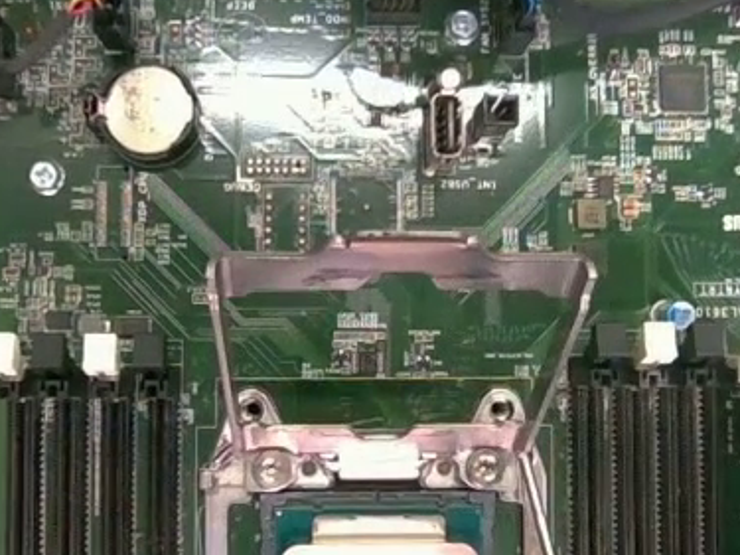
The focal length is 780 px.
How wide does the chip at (x=681, y=81) measure? Tell me briefly.
=> 1.2 cm
How far does the green circuit board at (x=646, y=160) sit from the chip at (x=681, y=81)? Tell me briefly.
=> Best guess: 2.1 cm.
